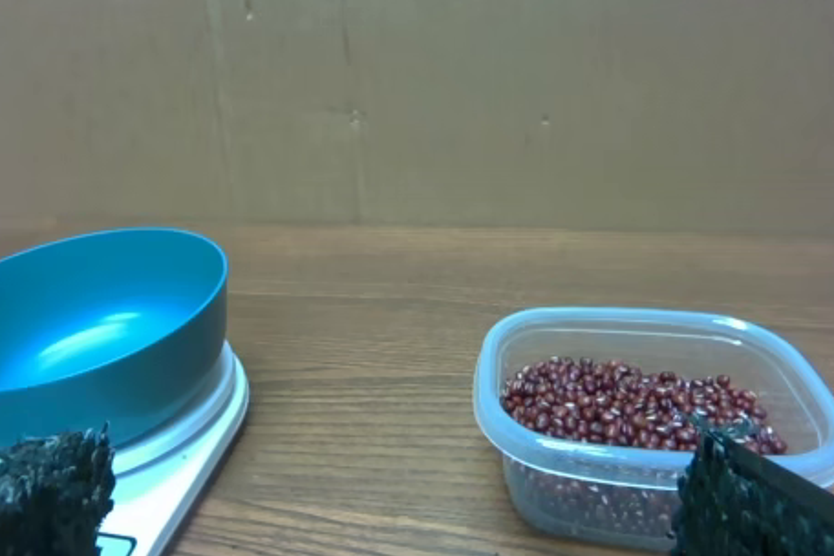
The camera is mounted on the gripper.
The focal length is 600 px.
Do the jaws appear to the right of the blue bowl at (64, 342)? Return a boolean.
true

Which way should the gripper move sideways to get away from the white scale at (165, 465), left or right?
right

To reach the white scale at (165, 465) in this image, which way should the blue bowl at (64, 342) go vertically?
down

